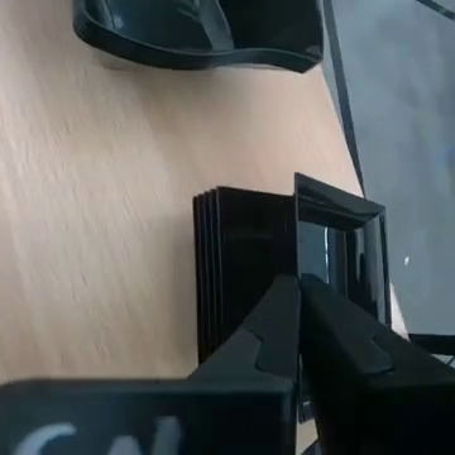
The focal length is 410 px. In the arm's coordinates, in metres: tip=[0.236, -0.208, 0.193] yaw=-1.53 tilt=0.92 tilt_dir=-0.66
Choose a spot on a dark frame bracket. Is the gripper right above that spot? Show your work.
Dark frame bracket: pixel (247, 258)
Where the gripper would land: (197, 308)
Error right in the picture ≈ 0.003 m
Error up in the picture ≈ 0.014 m
Picture right, in the arm's axes = (cos(yaw), sin(yaw)) = (cos(-1.53), sin(-1.53)) = (0.041, -0.999)
Picture up, in the arm's axes = (-sin(yaw), cos(yaw)) = (0.999, 0.041)
Move = error right × picture right + error up × picture up = 0.003 × (0.041, -0.999) + 0.014 × (0.999, 0.041) = (0.014, -0.002) m
Goal = tip + move = (0.236, -0.208) + (0.014, -0.002) = (0.250, -0.210) m
Length of the move = √(0.014² + (-0.002)²) = 0.014 m
Lined up (within 0.02 m)? 0.014 < 0.02, so yes
